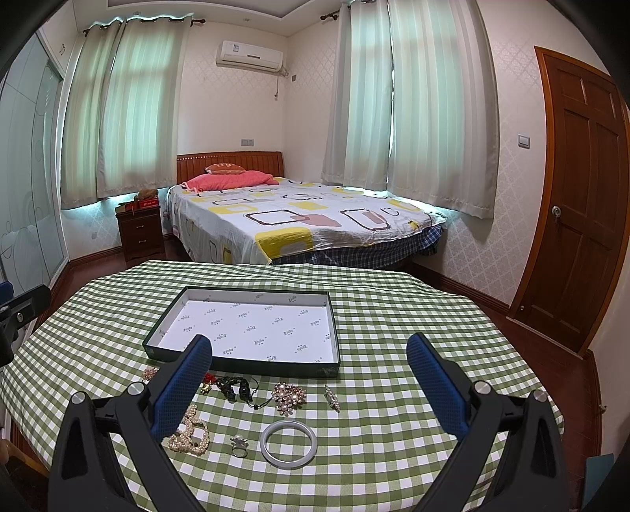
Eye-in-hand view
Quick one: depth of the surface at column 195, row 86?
1.88 meters
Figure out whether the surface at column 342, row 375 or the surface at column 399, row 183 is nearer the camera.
The surface at column 342, row 375
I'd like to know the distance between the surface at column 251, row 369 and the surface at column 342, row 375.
0.14 meters
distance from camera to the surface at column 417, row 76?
1.23 meters
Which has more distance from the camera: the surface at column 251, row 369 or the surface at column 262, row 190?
The surface at column 262, row 190
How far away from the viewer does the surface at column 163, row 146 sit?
1.90 meters
